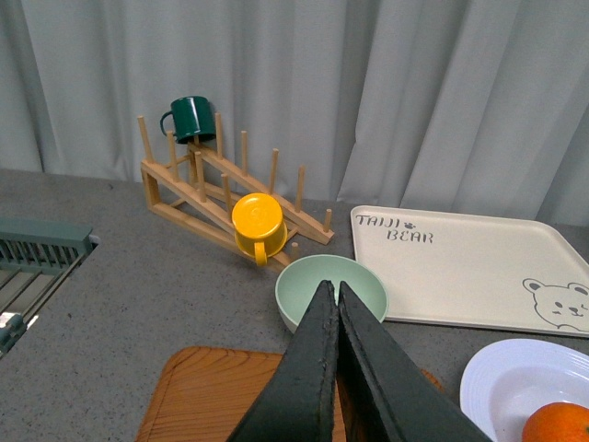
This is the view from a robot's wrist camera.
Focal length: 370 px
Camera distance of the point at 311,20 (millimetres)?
555mm
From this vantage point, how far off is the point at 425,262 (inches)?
23.5in
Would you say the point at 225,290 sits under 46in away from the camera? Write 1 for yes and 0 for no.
1
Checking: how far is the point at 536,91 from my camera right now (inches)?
23.2in
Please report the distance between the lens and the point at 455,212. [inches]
28.8in
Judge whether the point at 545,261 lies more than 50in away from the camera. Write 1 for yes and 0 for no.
0
